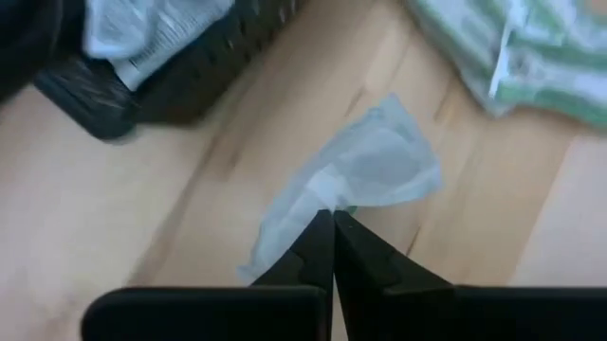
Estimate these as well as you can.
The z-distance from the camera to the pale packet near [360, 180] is 12.0 cm.
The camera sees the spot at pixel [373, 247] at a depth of 7.6 cm.
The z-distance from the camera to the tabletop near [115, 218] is 12.6 cm.
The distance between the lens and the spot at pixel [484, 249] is 11.9 cm.
